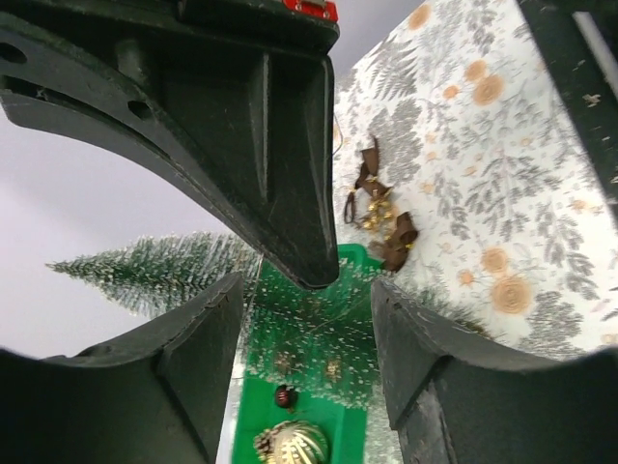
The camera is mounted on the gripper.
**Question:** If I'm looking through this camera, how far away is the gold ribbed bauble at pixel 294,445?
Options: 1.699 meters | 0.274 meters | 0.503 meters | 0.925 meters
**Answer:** 0.503 meters

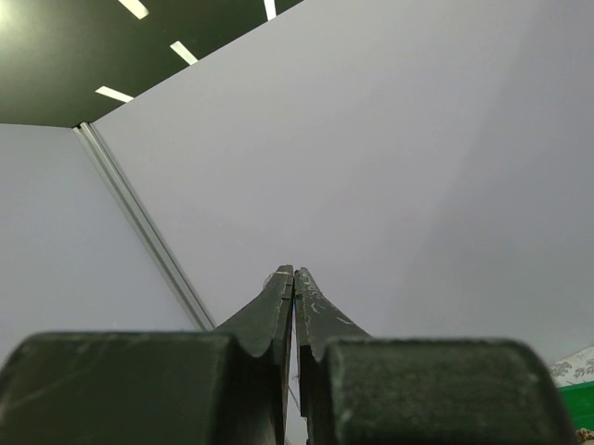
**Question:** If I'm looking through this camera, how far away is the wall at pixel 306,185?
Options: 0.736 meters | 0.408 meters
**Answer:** 0.736 meters

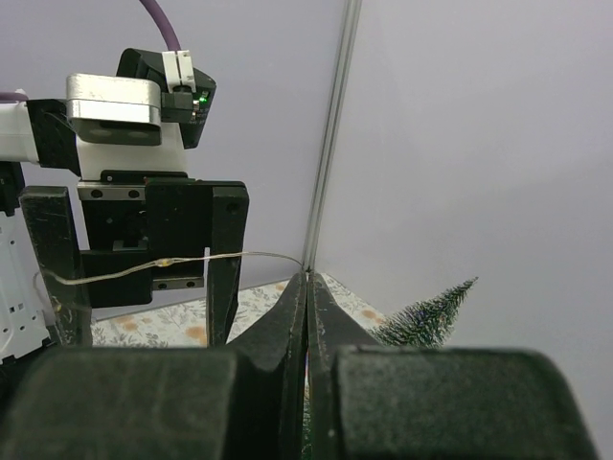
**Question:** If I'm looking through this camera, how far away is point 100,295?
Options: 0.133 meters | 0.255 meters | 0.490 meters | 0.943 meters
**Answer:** 0.255 meters

